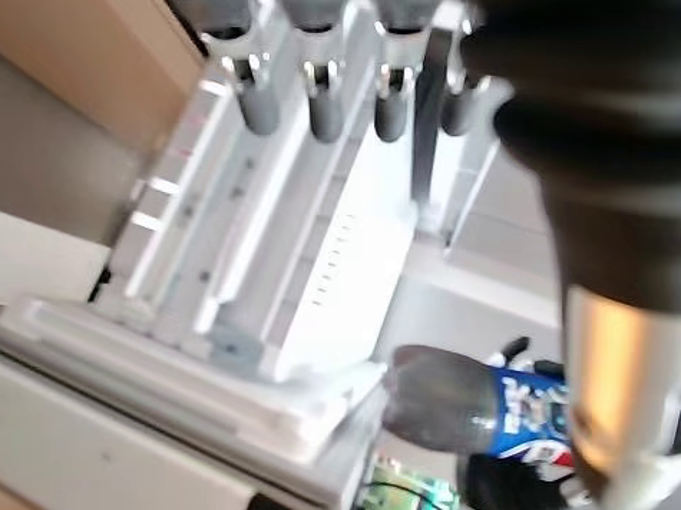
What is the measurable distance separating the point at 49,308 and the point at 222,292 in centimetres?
10.6

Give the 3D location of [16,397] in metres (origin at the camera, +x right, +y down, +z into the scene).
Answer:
(-0.156, 0.070, 0.230)

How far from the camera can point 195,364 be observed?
0.931 feet

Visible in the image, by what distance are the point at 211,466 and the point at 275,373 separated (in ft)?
0.265

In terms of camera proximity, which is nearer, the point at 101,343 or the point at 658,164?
the point at 658,164

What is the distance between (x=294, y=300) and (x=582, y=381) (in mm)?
209

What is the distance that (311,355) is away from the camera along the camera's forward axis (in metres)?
0.319

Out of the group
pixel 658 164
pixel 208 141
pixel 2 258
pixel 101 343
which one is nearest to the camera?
pixel 658 164

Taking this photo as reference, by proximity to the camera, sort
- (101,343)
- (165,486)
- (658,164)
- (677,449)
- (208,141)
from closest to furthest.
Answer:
(658,164)
(677,449)
(165,486)
(101,343)
(208,141)

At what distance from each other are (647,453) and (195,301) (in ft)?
0.891

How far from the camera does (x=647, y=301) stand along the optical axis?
0.071 metres

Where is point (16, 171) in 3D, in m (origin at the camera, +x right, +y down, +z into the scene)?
(-0.505, -0.130, 0.752)

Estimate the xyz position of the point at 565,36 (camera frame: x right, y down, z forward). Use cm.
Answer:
(2.7, -2.6, 5.3)

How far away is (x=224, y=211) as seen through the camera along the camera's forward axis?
32.8cm

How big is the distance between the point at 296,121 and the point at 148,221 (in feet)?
0.436

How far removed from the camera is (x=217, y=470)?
20.4 cm

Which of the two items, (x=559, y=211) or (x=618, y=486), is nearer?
(x=559, y=211)

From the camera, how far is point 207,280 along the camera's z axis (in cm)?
31.6

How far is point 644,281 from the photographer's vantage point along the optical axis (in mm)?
68

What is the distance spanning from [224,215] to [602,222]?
0.290 m

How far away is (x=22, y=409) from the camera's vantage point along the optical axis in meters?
0.228

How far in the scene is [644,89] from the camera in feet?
0.162

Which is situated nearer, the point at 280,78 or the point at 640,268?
the point at 640,268
